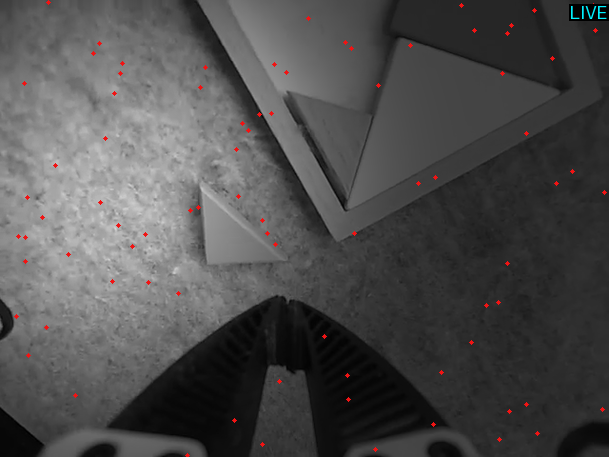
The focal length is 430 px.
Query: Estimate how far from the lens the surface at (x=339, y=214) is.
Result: It's 17.4 centimeters away.
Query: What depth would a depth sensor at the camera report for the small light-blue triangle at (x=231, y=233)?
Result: Maybe 17.5 centimeters.
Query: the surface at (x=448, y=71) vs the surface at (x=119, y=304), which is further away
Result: Probably the surface at (x=119, y=304).
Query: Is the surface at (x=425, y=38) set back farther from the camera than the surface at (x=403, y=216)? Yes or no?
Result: no
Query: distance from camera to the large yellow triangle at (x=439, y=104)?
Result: Roughly 16.4 centimeters from the viewpoint.
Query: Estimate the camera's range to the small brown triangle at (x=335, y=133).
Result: Estimated at 16.5 centimeters.
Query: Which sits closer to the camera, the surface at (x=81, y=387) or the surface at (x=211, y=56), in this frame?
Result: The surface at (x=211, y=56) is the nearer one.
